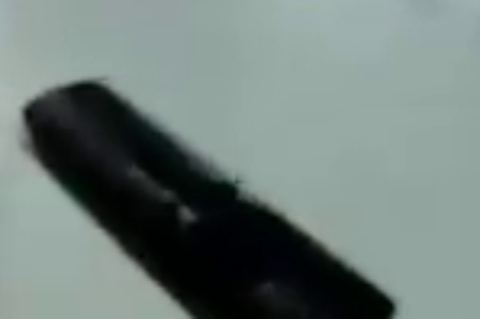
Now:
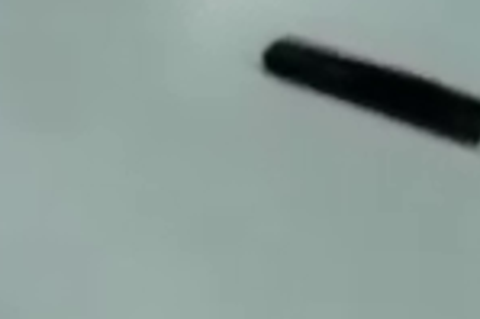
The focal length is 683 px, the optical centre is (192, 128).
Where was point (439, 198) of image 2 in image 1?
out of view
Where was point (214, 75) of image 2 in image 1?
out of view
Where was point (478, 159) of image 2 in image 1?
out of view
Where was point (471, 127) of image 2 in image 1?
out of view
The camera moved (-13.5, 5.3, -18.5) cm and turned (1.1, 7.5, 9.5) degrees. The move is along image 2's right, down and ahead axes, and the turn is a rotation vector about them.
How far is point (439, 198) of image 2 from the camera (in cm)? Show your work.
Same point in image 1: out of view, so can't triangulate
Depth by eye ≈ 32.0 cm
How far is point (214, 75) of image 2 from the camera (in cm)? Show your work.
Same point in image 1: out of view, so can't triangulate
Depth by eye ≈ 43.1 cm
